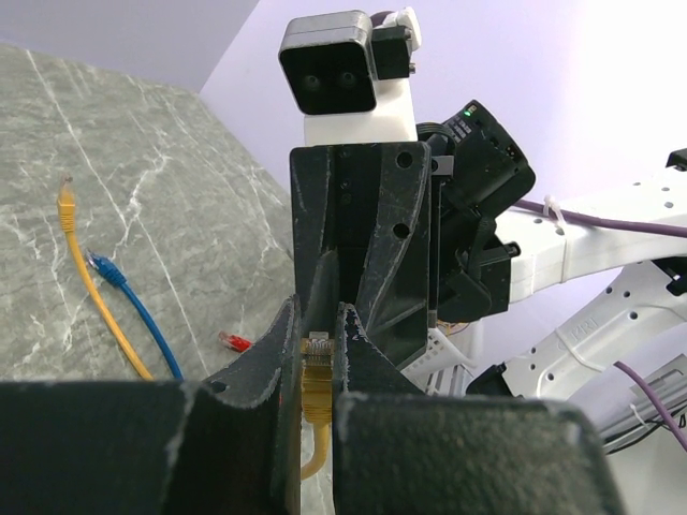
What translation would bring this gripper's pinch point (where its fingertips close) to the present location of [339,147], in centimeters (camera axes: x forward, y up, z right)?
(5.6, 7.3, 0.5)

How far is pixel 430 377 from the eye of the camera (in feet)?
2.268

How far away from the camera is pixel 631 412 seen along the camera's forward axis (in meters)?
0.693

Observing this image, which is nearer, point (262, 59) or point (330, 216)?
point (330, 216)

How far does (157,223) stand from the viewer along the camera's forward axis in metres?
0.480

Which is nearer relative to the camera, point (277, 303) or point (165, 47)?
point (277, 303)

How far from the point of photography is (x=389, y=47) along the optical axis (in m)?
0.192

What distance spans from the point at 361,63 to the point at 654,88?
65.1 cm

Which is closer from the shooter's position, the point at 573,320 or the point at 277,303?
the point at 573,320

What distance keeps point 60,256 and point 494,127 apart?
14.20 inches

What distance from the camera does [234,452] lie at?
4.1cm

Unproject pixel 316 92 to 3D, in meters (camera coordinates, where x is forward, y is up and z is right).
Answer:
(0.205, 0.082, -0.013)

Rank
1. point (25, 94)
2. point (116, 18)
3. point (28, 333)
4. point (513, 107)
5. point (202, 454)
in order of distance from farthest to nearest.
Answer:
point (513, 107) → point (116, 18) → point (25, 94) → point (28, 333) → point (202, 454)

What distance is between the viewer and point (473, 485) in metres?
0.029

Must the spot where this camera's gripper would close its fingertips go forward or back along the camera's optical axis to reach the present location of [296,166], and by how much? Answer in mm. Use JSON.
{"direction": "forward", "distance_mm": 54}

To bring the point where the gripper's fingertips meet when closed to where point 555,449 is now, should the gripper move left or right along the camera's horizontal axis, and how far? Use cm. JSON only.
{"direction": "right", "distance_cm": 2.2}

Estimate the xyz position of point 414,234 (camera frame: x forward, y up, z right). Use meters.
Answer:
(0.186, 0.011, 0.032)

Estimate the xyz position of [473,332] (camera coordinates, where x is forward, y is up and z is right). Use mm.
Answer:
(677, -116, 213)

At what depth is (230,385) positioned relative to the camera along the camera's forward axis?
0.245 ft

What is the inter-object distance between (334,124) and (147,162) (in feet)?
1.385

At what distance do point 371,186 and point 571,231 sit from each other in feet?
0.657

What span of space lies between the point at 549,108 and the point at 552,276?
1.490 feet

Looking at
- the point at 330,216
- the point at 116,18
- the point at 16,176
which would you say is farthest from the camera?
the point at 116,18

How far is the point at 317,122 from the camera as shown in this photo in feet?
0.719

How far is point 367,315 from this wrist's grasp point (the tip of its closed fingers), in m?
0.020

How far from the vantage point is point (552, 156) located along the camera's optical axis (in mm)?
682

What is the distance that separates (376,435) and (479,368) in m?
0.837
